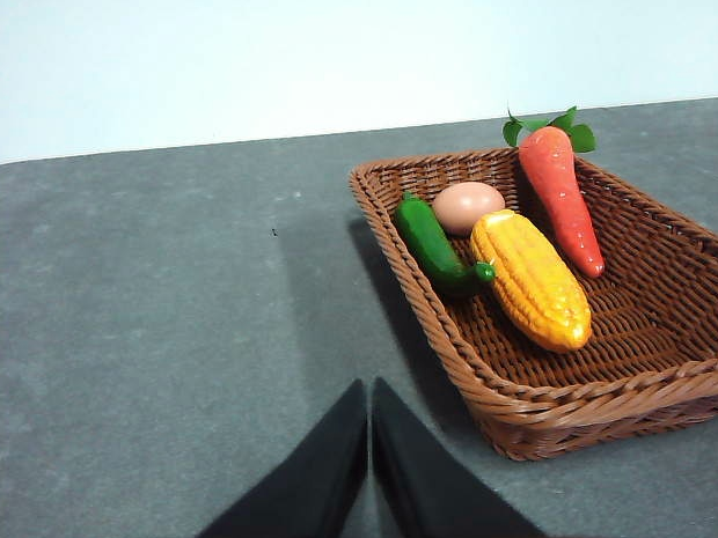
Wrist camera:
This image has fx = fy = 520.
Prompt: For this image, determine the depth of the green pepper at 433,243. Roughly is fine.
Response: 370 mm

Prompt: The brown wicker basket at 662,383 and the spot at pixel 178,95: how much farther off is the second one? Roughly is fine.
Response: 464 mm

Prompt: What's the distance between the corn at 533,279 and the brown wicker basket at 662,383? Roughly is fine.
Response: 96 mm

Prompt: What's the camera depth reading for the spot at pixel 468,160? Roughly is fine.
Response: 455 mm

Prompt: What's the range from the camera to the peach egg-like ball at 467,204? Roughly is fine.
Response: 411 mm

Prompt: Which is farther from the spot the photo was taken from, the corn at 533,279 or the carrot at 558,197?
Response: The carrot

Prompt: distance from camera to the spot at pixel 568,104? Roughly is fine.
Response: 800 mm

